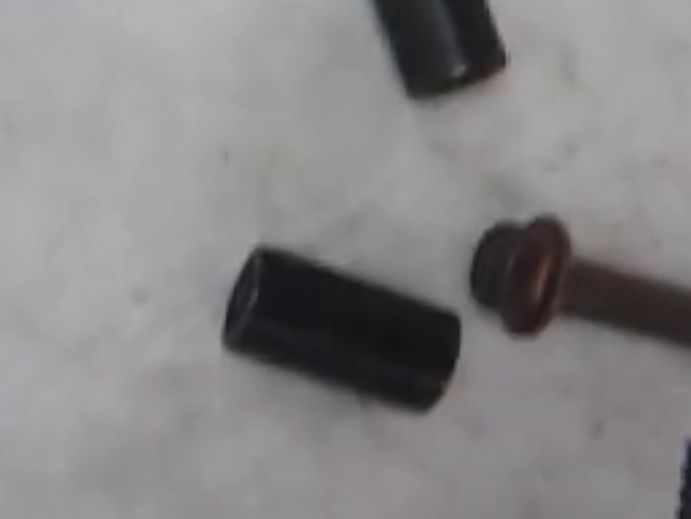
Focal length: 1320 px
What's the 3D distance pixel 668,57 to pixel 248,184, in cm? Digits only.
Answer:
8.2
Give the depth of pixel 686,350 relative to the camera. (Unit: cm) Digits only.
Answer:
23.1
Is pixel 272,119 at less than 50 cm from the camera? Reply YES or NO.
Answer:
YES.
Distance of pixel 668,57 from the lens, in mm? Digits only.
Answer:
239
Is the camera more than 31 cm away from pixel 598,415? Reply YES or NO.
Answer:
NO.
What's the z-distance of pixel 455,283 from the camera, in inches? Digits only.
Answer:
8.7
